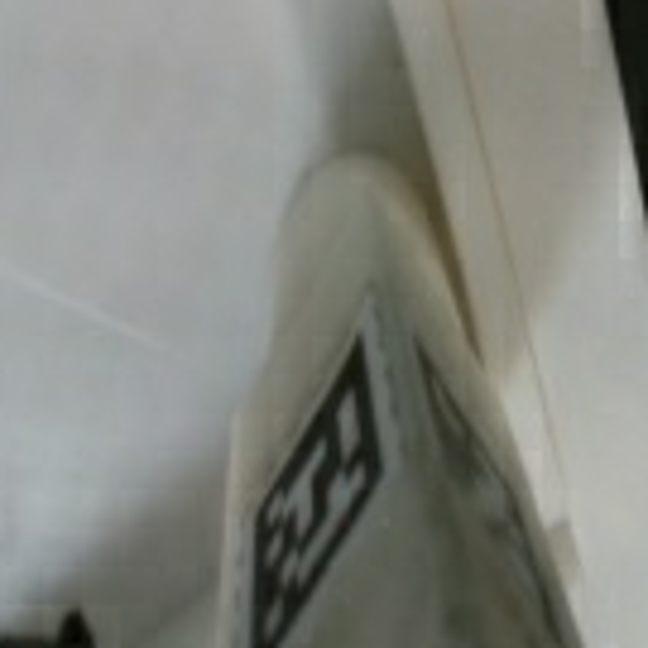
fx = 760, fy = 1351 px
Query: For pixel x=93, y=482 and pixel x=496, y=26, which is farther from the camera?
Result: pixel x=93, y=482
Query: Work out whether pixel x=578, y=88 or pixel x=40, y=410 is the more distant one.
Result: Pixel x=40, y=410 is further.
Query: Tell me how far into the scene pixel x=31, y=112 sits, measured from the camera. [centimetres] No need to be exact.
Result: That's 13 cm.
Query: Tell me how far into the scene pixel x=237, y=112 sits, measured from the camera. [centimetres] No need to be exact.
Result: Close to 14 cm.
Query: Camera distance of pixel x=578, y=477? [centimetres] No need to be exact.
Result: It's roughly 13 cm from the lens.
